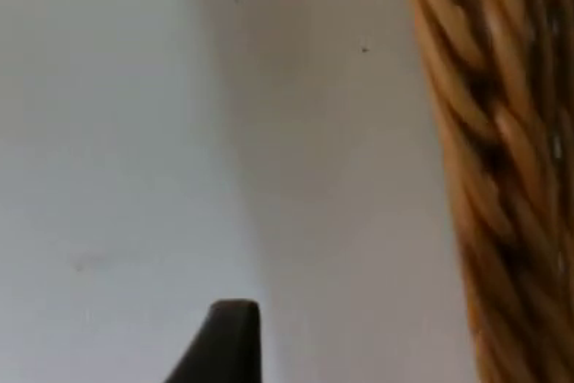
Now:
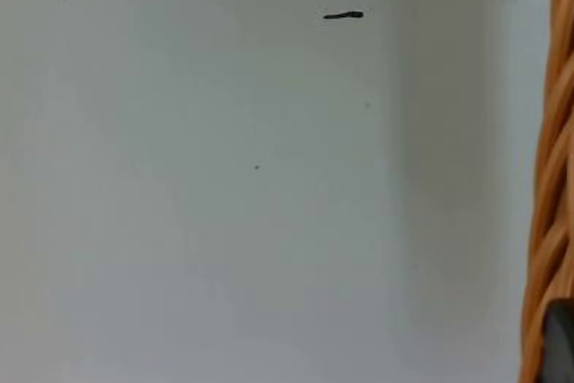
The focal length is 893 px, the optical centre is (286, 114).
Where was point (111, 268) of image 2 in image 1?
out of view
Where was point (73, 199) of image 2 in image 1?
out of view
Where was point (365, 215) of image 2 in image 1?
out of view
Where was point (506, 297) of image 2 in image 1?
out of view
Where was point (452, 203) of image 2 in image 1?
out of view
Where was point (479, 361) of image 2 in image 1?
out of view
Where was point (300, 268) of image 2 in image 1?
out of view
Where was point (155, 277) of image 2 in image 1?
out of view
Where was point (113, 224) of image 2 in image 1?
out of view
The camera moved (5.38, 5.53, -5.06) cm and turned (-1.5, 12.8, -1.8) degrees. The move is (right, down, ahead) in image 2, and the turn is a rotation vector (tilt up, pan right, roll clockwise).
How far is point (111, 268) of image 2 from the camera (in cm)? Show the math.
Same point in image 1: out of view, so can't triangulate
Estimated depth ≈ 27.6 cm
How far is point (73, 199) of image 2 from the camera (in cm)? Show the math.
Same point in image 1: out of view, so can't triangulate
Estimated depth ≈ 26.8 cm
